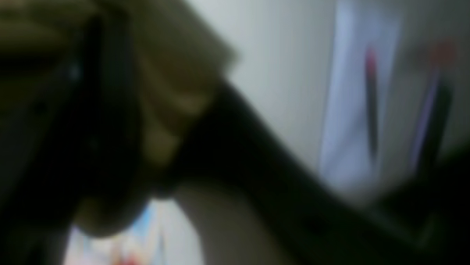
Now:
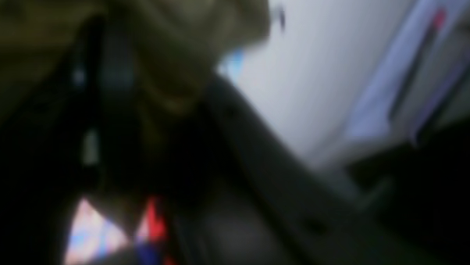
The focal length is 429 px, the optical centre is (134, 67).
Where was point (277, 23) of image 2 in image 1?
hidden
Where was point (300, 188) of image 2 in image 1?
on the gripper
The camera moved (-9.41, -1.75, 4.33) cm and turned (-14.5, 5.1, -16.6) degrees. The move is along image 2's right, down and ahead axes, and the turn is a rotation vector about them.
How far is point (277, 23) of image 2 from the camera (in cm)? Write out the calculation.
In image 1: hidden, so can't triangulate
Estimated depth: about 29.7 cm
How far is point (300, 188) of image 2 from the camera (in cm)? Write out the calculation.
In image 1: it moves with the camera, so can't triangulate
Estimated depth: about 6.3 cm
